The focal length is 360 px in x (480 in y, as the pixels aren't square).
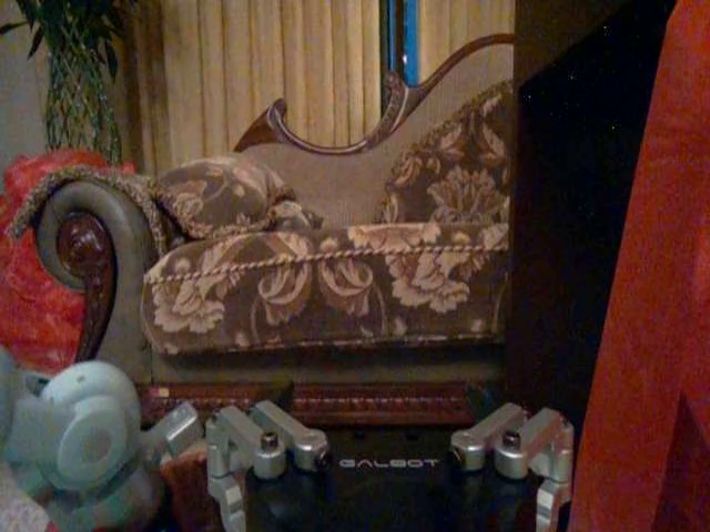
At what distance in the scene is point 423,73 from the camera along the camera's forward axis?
7.423ft

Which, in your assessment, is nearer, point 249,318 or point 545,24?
point 545,24

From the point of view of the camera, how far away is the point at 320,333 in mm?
887

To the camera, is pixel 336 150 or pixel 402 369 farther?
pixel 336 150

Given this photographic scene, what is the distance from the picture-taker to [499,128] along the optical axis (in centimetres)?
146.8

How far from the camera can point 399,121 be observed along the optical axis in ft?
5.891

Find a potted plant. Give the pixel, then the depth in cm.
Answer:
[79, 67], 183.7 cm

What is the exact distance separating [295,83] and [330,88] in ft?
0.736

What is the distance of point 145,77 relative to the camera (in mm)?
2336

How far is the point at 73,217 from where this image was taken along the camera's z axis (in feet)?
3.182

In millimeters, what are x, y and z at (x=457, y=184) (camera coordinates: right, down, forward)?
(400, -266, 1441)

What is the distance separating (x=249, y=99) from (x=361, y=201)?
3.708 ft

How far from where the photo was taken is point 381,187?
1.731m

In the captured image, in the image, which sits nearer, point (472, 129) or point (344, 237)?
point (344, 237)

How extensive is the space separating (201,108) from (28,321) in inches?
62.58

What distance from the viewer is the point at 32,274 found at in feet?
4.075

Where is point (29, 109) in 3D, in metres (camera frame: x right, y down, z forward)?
(-1.885, -0.707, 2.057)

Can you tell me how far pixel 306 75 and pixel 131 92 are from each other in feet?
3.828
